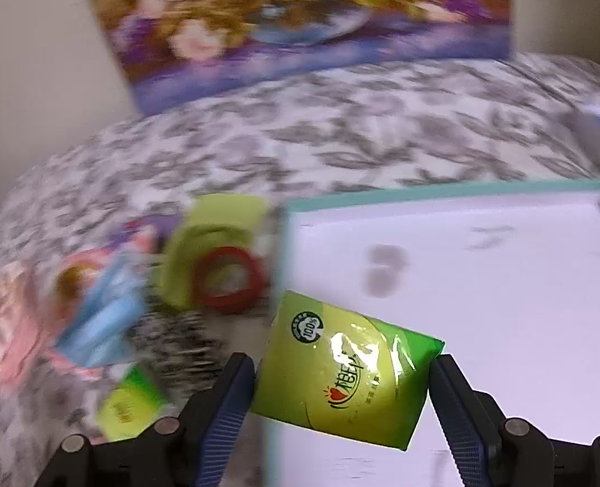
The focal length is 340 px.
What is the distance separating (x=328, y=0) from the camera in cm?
36.8

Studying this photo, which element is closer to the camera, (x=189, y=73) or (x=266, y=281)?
(x=266, y=281)

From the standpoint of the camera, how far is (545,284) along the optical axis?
202mm

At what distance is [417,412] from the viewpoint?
4.08 inches

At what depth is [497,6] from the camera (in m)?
0.321

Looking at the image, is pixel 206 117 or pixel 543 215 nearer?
pixel 543 215

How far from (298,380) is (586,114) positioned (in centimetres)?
38.6

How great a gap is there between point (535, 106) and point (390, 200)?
24.6 centimetres

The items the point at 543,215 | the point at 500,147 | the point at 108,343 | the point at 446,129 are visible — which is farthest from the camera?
the point at 446,129

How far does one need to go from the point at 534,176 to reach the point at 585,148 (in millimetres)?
93

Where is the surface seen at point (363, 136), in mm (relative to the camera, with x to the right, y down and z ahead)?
(64, -112, 340)

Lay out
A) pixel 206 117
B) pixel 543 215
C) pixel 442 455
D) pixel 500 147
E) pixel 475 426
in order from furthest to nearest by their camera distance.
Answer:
pixel 206 117 → pixel 500 147 → pixel 543 215 → pixel 442 455 → pixel 475 426

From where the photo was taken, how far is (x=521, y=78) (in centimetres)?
34.7

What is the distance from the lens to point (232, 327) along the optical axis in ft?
0.848

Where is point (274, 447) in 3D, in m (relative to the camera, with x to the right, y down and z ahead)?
(-0.018, 0.120, 0.176)

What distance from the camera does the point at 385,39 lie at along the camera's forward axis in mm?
397

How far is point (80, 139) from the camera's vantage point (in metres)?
0.610

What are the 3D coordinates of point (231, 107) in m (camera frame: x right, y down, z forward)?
(-0.100, -0.194, 0.453)

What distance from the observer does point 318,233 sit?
0.281 metres

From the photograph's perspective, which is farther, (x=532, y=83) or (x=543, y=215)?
(x=532, y=83)

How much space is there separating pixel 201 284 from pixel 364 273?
130 mm

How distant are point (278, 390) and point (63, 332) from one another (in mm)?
183

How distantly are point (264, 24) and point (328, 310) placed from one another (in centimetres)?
44.2
